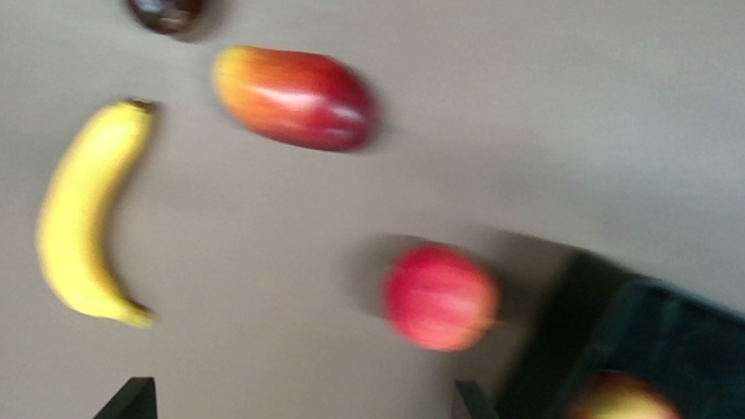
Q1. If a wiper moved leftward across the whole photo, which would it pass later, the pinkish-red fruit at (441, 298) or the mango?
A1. the mango

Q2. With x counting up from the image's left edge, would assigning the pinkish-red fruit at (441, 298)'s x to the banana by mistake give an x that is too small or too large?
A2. too large

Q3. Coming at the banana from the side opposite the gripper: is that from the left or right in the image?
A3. left

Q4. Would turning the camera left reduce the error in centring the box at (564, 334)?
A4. no

